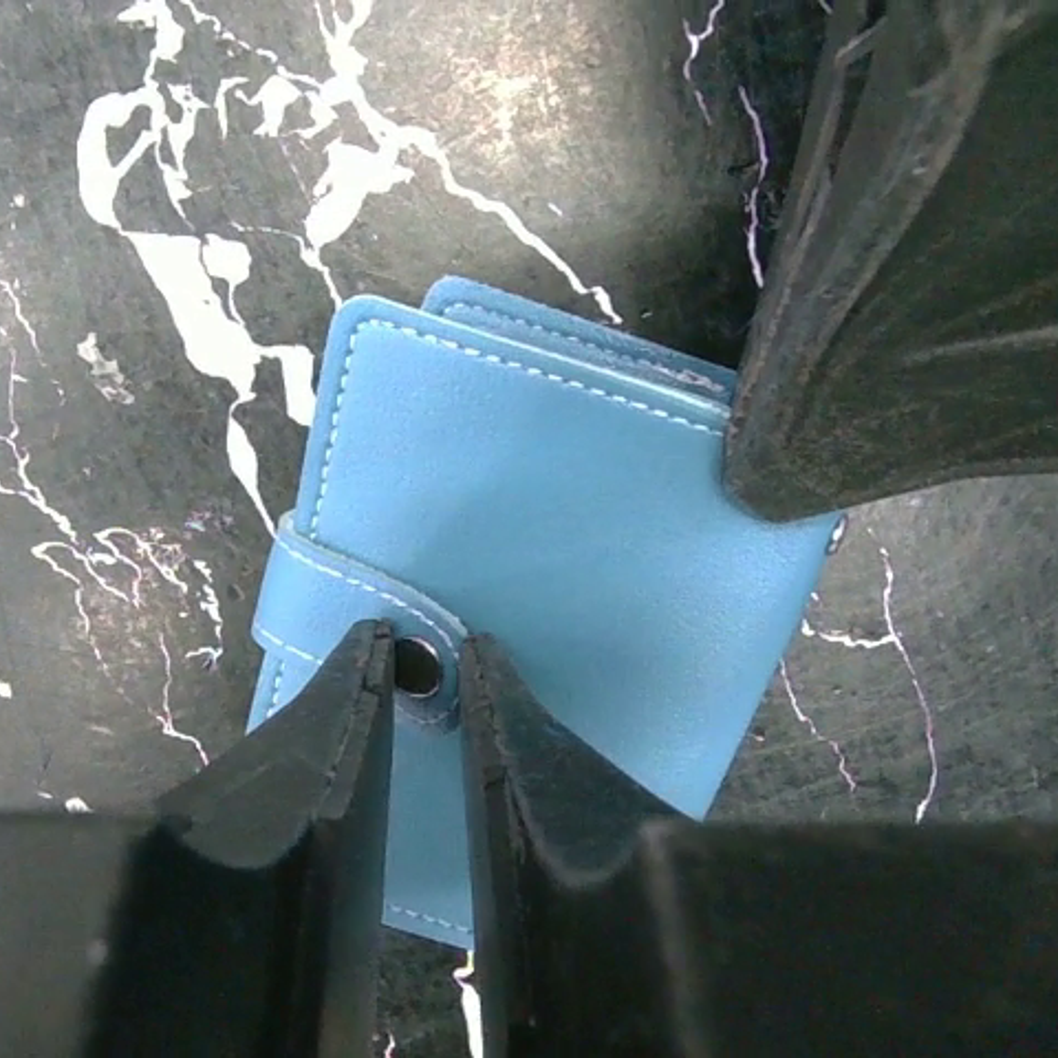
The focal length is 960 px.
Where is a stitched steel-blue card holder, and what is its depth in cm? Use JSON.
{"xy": [558, 497], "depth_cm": 13.7}
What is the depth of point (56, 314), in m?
0.162
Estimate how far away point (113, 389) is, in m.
0.164
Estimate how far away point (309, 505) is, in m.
0.145
